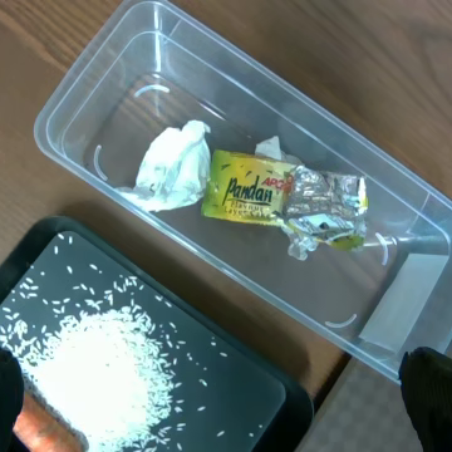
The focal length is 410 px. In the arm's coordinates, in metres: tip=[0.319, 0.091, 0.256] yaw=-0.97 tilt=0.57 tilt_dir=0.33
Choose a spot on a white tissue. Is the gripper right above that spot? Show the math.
White tissue: at (173, 168)
Spot straight below the gripper: (156, 291)
Offset right in the image ≈ 0.010 m
Offset up in the image ≈ 0.100 m
Image right, in the arm's axes = (cos(yaw), sin(yaw)) = (cos(-0.97), sin(-0.97)) = (0.565, -0.825)
Image up, in the arm's axes = (-sin(yaw), cos(yaw)) = (0.825, 0.565)
Move = offset right × image right + offset up × image up = 0.010 × (0.565, -0.825) + 0.100 × (0.825, 0.565) = (0.088, 0.048) m
New position = tip + move = (0.319, 0.091) + (0.088, 0.048) = (0.407, 0.139) m
Distance to move = √(0.088² + 0.048²) = 0.100 m
Lined up (within 0.02 m)? 0.100 ≥ 0.02, so no
